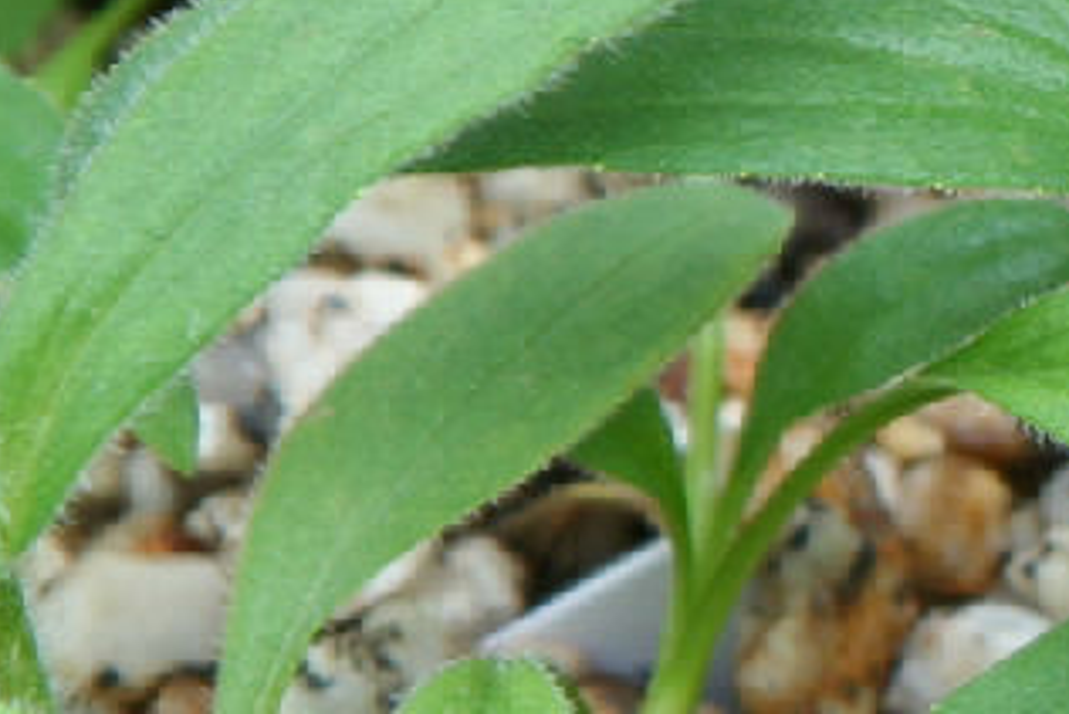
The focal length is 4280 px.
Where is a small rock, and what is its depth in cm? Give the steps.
Location: (130, 617)
Opposite edges: (42, 641), (224, 593)
Size in the image = sqrt((224 - 42)**2 + (641 - 593)**2) = 188 px
Real size ~ 1.1 cm
Distance from the camera = focal length * real size / size in the image = 4280 * 1.1 / 188 = 25.0 cm
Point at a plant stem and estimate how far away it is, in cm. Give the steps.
Location: (705, 431)
Opposite edges: (698, 556), (708, 323)
Size in the image = sqrt((708 - 698)**2 + (556 - 323)**2) = 233 px
Real size ~ 1.3 cm
Distance from the camera = focal length * real size / size in the image = 4280 * 1.3 / 233 = 23.9 cm
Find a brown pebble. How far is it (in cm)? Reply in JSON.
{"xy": [955, 522], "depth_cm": 24.2}
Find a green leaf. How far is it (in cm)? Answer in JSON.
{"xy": [421, 52], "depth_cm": 19.8}
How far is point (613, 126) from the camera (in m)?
0.208
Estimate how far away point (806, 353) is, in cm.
22.3
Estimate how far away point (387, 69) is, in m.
0.199
